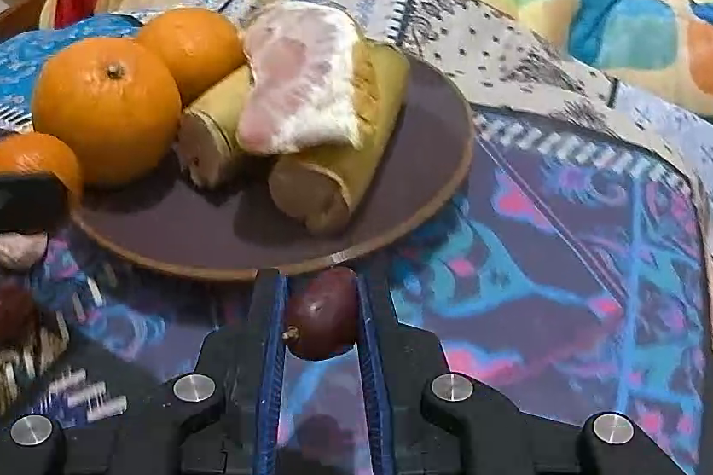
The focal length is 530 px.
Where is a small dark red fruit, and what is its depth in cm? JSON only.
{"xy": [321, 312], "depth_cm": 11.3}
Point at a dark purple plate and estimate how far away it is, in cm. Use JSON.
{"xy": [160, 224], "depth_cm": 21.1}
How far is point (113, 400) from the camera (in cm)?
15.4
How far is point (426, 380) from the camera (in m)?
0.079
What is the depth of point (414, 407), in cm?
7.5
